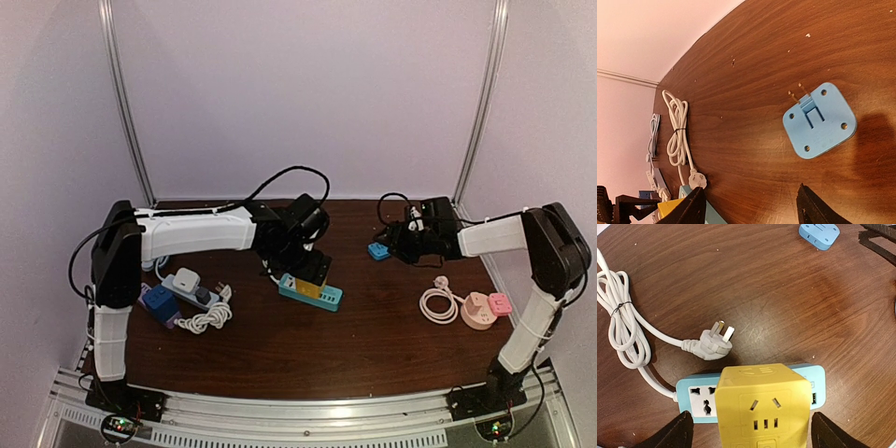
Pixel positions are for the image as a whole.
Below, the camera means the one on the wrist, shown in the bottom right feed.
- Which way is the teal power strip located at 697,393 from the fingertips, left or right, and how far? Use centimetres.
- 5.6 centimetres left, more or less.
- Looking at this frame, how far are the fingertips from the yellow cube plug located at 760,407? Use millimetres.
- Approximately 15 millimetres.
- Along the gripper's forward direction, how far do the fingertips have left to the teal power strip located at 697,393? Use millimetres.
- 50 millimetres ahead.
